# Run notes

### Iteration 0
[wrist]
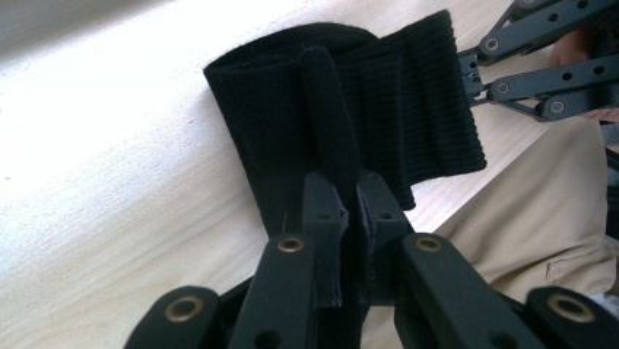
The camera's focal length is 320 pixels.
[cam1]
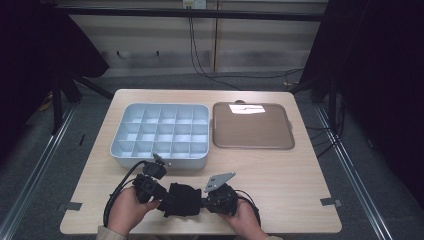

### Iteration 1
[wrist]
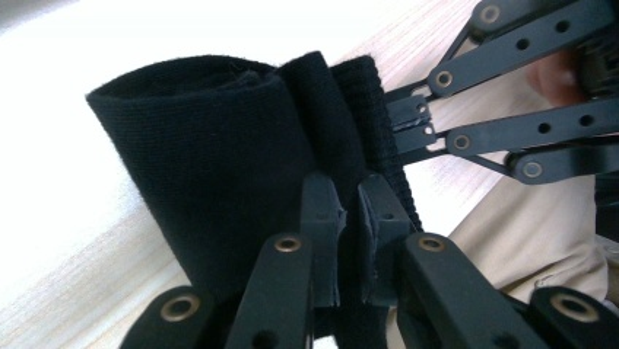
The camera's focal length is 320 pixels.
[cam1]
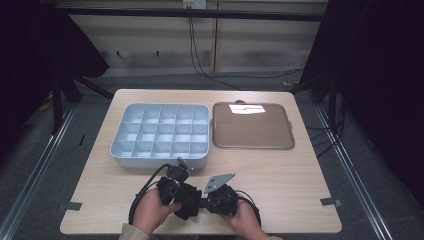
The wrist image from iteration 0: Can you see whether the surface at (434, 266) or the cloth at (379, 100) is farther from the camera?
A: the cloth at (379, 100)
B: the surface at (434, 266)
A
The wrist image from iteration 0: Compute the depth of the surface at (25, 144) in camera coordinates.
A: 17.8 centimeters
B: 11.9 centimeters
B
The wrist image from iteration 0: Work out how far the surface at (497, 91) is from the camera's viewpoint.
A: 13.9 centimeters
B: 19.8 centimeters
A
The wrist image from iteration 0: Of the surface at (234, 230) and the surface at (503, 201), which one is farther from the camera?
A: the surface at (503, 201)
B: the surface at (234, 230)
A
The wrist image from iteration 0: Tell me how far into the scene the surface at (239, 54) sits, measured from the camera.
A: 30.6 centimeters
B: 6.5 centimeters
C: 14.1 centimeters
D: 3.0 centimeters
C
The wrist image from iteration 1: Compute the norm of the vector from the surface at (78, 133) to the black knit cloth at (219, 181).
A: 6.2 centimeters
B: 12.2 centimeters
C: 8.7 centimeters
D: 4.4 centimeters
A
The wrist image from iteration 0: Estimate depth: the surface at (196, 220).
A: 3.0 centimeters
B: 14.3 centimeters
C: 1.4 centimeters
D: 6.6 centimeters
B
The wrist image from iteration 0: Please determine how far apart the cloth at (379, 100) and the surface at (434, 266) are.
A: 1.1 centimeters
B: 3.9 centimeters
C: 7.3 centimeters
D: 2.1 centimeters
C
